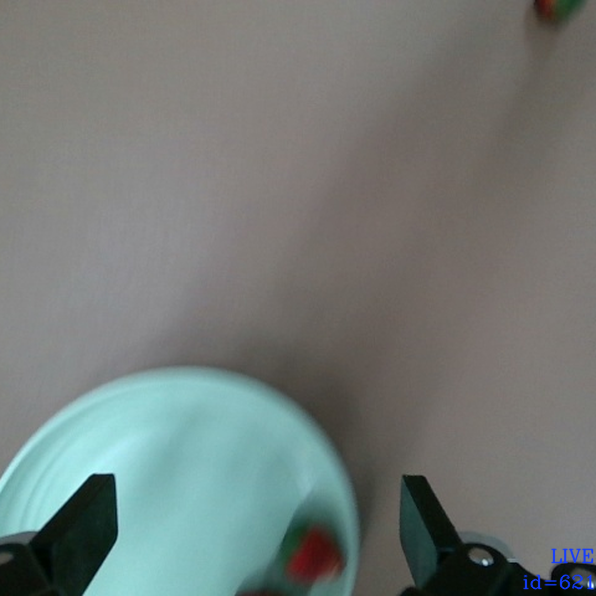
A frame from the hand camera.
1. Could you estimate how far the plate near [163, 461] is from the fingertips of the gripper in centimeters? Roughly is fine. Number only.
12
